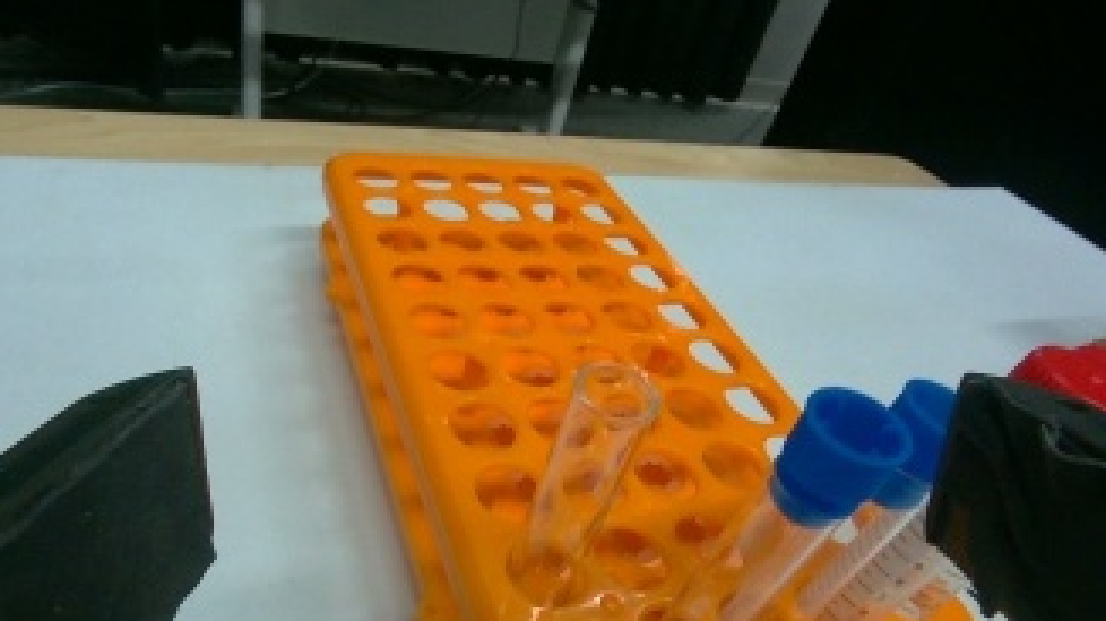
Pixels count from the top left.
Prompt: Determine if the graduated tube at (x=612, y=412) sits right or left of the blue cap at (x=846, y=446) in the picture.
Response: Left

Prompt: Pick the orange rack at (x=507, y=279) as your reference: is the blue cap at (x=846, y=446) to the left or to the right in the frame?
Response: Right

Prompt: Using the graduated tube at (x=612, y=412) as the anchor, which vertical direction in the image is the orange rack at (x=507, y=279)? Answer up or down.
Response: Up

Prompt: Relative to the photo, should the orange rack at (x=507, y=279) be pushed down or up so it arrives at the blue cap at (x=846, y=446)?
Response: Down

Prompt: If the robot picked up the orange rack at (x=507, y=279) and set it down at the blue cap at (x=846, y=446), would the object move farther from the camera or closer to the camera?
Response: Closer

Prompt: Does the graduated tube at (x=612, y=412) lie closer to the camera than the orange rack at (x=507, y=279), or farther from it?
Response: Closer

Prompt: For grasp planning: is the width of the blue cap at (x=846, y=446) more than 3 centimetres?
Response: No

